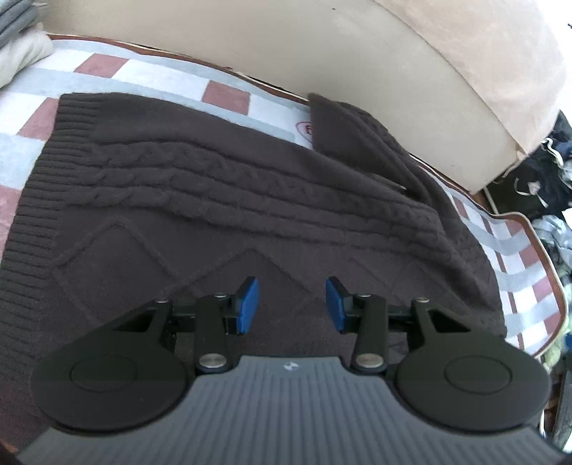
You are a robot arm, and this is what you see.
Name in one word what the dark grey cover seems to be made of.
Fabric
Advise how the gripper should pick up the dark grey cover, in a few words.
Pinch an edge and lift gently.
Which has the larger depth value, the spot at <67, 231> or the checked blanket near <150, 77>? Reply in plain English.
In this photo, of the spot at <67, 231> and the checked blanket near <150, 77>, the more distant one is the checked blanket near <150, 77>.
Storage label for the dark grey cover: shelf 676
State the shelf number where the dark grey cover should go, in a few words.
Shelf 676
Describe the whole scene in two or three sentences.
A dark grey quilted cover with stitched lines is spread over a checked cloth with pale blue, white and reddish-brown squares. A smooth beige surface rises behind it, and other fabric items sit at the left and right edges. The black gripper with two blue fingertips is in the foreground, with its fingers apart and nothing held between them.
